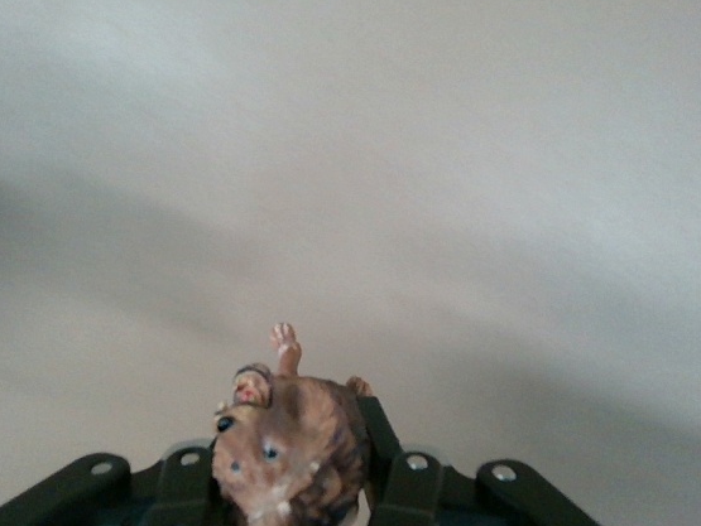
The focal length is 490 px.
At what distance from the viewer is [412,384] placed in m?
0.363

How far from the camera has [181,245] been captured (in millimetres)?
343

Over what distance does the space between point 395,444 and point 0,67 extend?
35.8cm

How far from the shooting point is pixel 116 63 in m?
0.318

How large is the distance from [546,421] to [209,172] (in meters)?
0.305

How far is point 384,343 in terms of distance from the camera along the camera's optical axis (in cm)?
35.6

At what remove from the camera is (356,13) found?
12.20 inches

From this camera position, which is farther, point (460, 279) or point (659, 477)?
point (659, 477)

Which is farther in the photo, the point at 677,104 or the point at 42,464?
the point at 42,464

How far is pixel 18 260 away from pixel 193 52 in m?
0.196

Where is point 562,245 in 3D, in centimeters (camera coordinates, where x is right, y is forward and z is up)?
(14.6, 34.0, 1.2)

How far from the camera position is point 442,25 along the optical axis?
311mm

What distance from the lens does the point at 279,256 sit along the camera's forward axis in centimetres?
34.4

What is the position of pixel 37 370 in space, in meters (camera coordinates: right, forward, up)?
(-0.237, 0.365, -0.081)

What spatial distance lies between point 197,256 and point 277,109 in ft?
0.383

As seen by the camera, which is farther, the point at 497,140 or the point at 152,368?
the point at 152,368

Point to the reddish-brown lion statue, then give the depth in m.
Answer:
[294, 453], 0.098 m

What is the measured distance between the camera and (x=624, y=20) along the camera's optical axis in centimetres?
30.7
